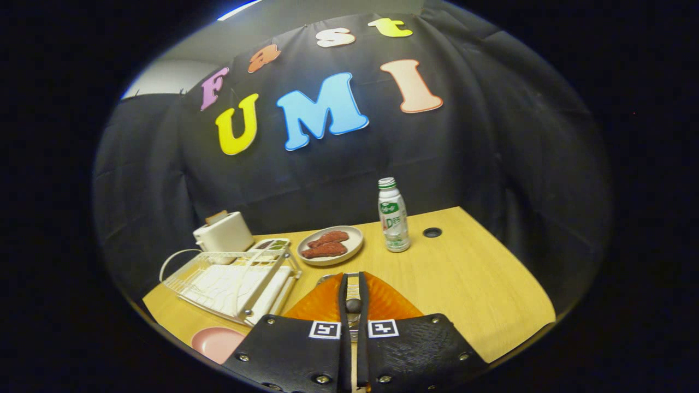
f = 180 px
What is the depth value of the spot at pixel (426, 120)? 52.4 cm
which one closer to camera, the spot at pixel (396, 197) or the spot at pixel (396, 159)? The spot at pixel (396, 197)
Do you think the spot at pixel (265, 196) or the spot at pixel (366, 150) is closer to the camera? The spot at pixel (366, 150)
Please compute the straight-line distance between the spot at pixel (426, 120) and the spot at pixel (265, 196). 72.4 cm
How far away does the spot at pixel (474, 98) sit from the point where this was shot? 45.2 cm
